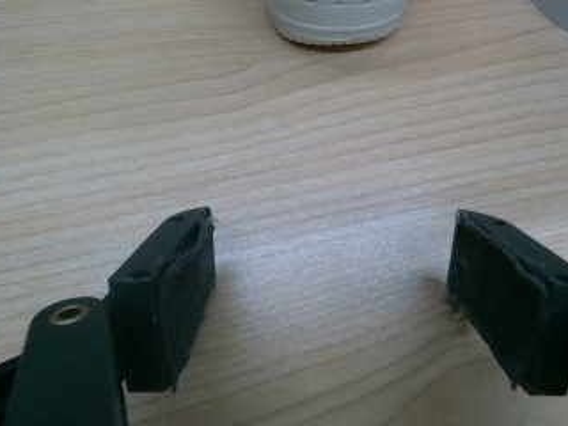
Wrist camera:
Q: Need the camera-distance difference: point 151,38 minus point 446,345.
(A) 4.3 centimetres
(B) 8.7 centimetres
(C) 6.1 centimetres
(D) 3.0 centimetres
A: (C)
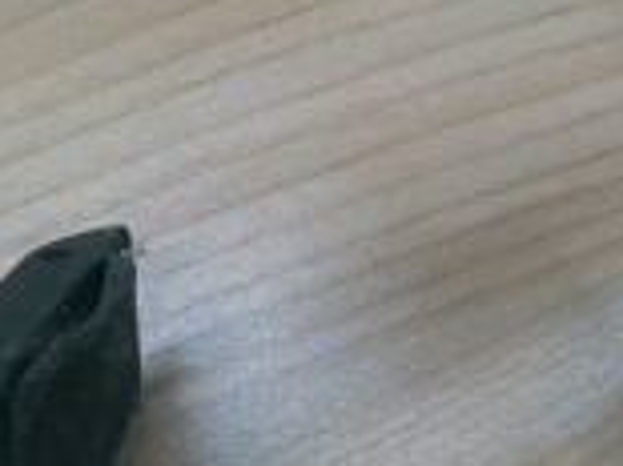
Q: Need the camera-distance difference: point 158,86 minus point 182,347.
A: 2.0 centimetres
